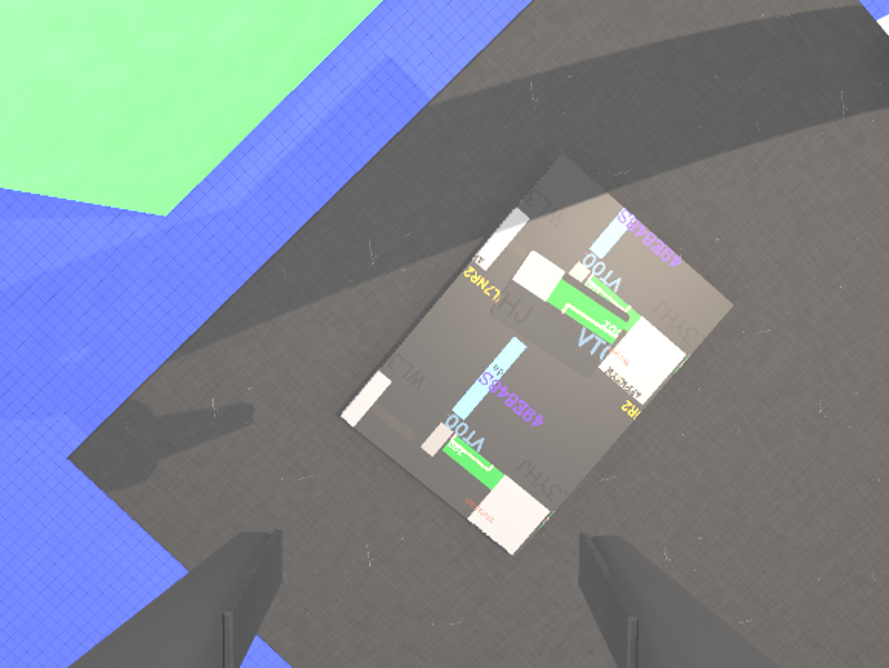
The gripper, to aim squarely at the card, must move in the image up.
The card is positioned to the gripper's right.
Only counting the approach direction, the book is forward of the fingertip plane by 28 centimeters.
The estimated depth of the card from the camera is 41 centimeters.
Ignoring sideways offset, the spot at (336, 585) is ahead of the fingertips along the tool axis by 29 centimeters.
